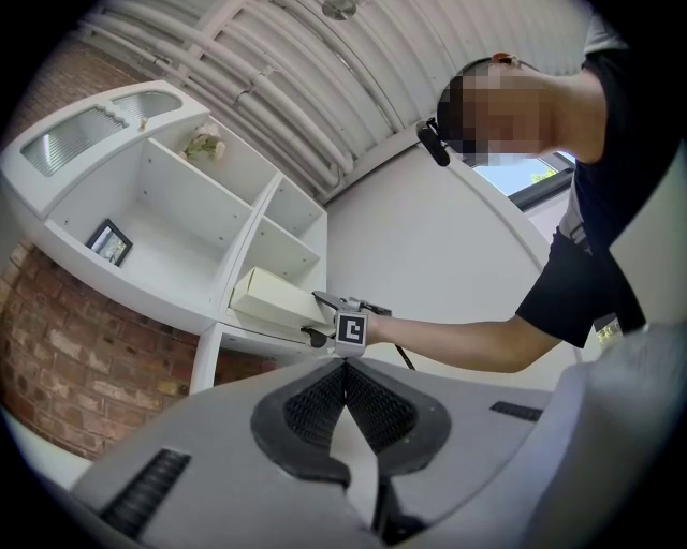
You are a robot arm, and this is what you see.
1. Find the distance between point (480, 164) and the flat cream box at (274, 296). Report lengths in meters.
1.897 m
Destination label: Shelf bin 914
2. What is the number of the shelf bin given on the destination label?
914
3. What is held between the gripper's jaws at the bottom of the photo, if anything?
Nothing clearly visible
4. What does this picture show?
A fisheye view from a gripper shows a person in a dark T-shirt reaching toward a pale box in a white shelving unit, with a brick wall and a white corrugated ceiling around them.
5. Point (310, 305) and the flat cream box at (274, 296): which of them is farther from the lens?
point (310, 305)
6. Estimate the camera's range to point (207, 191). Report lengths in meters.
0.350 m
